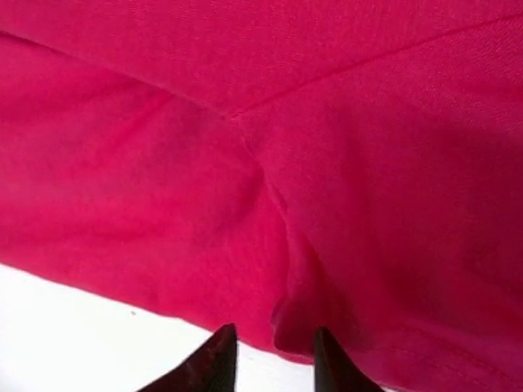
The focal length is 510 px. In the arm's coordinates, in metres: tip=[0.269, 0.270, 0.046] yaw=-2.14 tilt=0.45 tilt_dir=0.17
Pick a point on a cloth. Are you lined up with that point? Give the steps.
Cloth: pixel (433, 162)
Where the gripper would land: (294, 302)
Offset right in the image ≈ 0.036 m
Offset up in the image ≈ 0.049 m
Image right, in the arm's axes = (cos(yaw), sin(yaw)) = (cos(-2.14), sin(-2.14)) = (-0.539, -0.842)
Image up, in the arm's axes = (-sin(yaw), cos(yaw)) = (0.842, -0.539)
Move = offset right · image right + offset up · image up = 0.036 · (-0.539, -0.842) + 0.049 · (0.842, -0.539) = (0.022, -0.057) m
Goal = tip + move = (0.269, 0.270) + (0.022, -0.057) = (0.291, 0.213) m
Distance to move = √(0.022² + (-0.057)²) = 0.061 m
Lined up (within 0.02 m)? 0.061 ≥ 0.02, so no
